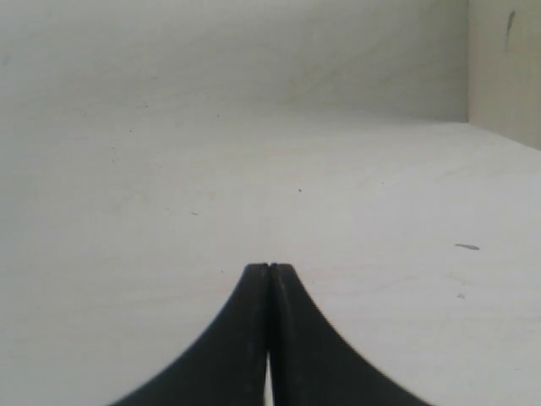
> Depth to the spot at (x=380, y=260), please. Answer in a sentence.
The spot at (x=380, y=260) sits about 25.3 centimeters away.
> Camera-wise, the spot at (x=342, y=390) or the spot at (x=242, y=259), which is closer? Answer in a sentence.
The closer one is the spot at (x=342, y=390).
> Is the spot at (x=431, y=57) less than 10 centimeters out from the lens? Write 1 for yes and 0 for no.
0
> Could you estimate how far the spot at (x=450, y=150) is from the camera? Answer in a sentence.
It's 23.1 centimeters away.
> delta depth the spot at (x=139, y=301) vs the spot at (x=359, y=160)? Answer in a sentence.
It's 4.2 centimeters farther away.
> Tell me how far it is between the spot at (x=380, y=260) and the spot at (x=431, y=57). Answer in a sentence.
It's about 11.9 centimeters.
